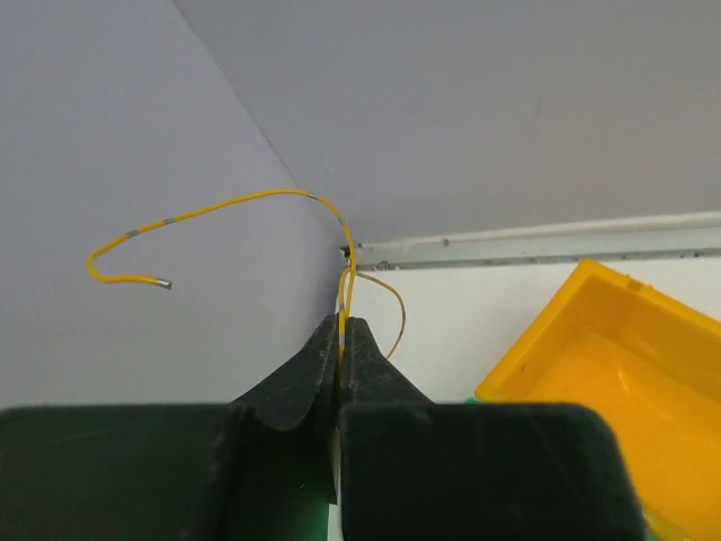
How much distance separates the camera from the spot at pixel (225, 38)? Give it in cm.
29.5 cm

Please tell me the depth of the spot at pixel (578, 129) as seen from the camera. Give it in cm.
31.7 cm

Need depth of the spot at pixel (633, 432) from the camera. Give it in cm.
29.3 cm

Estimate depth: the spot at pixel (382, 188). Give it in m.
0.403 m

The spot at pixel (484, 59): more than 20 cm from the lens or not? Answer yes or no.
yes

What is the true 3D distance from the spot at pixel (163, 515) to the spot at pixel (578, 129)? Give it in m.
0.356 m

